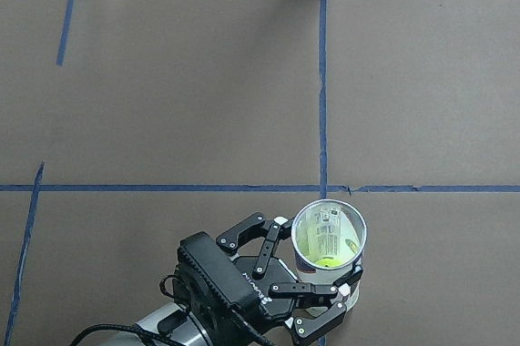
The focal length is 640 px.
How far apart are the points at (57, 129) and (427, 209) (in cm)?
54.8
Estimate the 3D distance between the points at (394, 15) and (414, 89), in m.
0.142
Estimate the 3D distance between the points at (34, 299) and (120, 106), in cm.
30.8
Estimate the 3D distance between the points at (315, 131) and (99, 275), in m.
0.363
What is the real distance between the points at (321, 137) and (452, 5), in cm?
32.0
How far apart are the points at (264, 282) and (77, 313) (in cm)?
33.6
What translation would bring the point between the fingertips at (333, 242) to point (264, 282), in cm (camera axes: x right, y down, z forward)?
-6.8, 4.1, -5.0
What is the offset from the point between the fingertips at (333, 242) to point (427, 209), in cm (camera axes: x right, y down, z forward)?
13.0, -5.3, 20.9
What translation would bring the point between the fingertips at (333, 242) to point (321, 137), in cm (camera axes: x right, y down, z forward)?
-1.9, -16.1, 24.9
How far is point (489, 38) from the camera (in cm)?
98.9
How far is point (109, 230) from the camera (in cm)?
86.7
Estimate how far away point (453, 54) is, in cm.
98.2
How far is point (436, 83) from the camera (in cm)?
96.5
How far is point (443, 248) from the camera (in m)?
0.865
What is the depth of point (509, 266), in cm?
86.0
